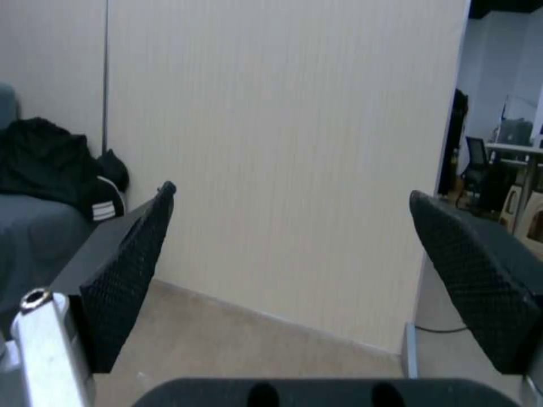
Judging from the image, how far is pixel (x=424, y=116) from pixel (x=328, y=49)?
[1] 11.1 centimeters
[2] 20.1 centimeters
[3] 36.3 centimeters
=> 3
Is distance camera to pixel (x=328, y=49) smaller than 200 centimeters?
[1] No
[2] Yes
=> 2
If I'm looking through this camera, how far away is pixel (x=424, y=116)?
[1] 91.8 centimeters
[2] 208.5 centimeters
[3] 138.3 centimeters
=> 1
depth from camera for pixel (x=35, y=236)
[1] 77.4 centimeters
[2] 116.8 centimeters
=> 1
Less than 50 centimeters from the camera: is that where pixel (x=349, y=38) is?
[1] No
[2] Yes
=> 1
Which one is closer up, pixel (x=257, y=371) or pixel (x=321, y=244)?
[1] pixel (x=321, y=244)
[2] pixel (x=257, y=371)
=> 2
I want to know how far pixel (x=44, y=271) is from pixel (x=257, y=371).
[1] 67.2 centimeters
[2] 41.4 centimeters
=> 1
